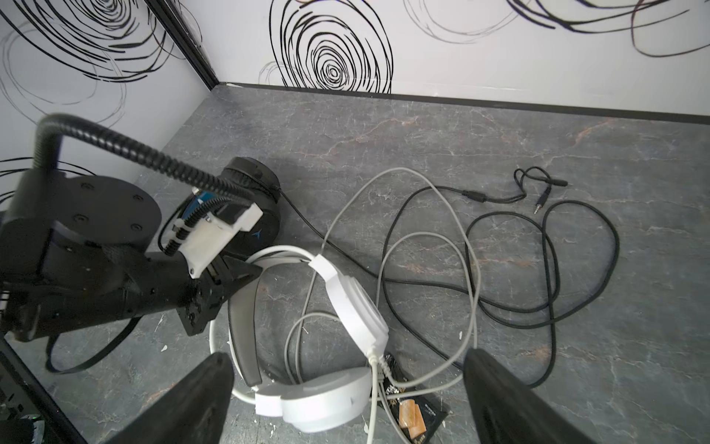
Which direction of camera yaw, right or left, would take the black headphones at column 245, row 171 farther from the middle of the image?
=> right
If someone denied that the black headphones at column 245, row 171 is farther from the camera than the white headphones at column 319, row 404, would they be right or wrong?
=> wrong
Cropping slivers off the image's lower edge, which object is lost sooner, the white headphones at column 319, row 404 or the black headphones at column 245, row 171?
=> the white headphones
